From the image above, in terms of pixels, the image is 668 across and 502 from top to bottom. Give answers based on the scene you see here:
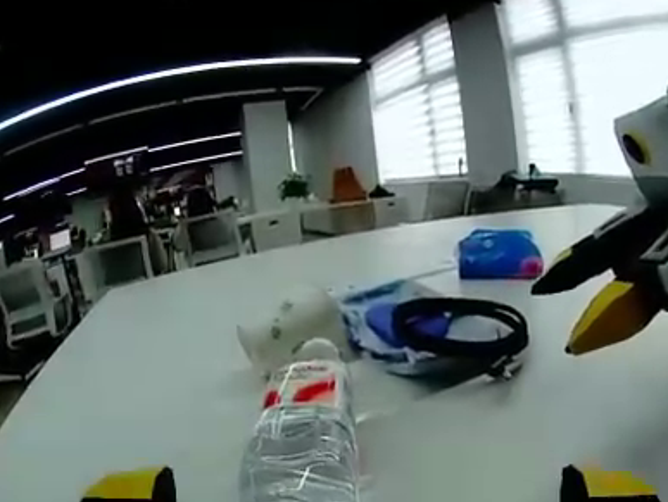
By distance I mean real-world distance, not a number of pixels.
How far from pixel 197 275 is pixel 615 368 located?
0.91 meters

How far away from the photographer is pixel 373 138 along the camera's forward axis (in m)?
4.79

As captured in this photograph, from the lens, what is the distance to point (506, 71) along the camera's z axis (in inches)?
99.50

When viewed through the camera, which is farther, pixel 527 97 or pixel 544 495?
pixel 527 97

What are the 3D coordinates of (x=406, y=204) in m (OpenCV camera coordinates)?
(0.735, -0.488, 3.687)

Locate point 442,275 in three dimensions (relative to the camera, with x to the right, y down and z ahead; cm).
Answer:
(18.0, 3.8, 58.4)

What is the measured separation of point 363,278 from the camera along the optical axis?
631mm

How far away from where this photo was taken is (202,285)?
78.1 centimetres

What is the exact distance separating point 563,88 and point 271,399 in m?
2.87

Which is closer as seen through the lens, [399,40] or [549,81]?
[549,81]

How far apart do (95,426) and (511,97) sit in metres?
3.15

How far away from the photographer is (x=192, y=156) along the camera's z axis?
562.4 cm

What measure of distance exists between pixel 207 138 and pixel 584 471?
6321 mm

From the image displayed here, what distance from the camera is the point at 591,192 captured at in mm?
1981

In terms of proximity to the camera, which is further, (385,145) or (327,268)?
(385,145)

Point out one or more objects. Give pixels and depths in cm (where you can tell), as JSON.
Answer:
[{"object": "water bottle", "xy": [301, 459]}, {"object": "black cable coil", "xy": [456, 326]}, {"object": "tipped paper cup", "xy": [277, 332], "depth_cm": 31.5}, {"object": "blue tissue pack", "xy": [501, 252], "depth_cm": 53.3}]

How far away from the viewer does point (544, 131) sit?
7.716 feet

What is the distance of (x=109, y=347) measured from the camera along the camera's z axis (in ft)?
1.52
